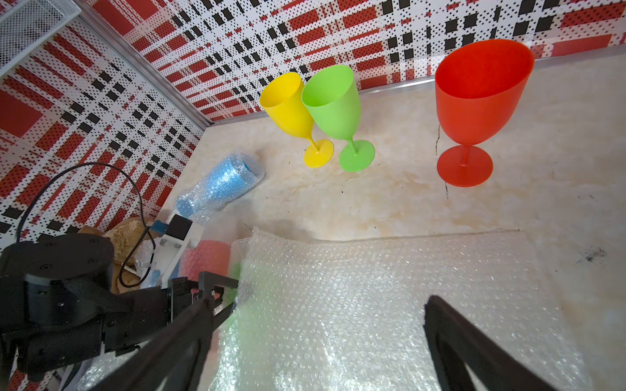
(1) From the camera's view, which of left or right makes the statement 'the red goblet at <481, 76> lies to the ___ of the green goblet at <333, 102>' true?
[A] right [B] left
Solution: [A] right
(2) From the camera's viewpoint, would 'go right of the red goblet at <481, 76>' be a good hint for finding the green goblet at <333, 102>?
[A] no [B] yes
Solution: [A] no
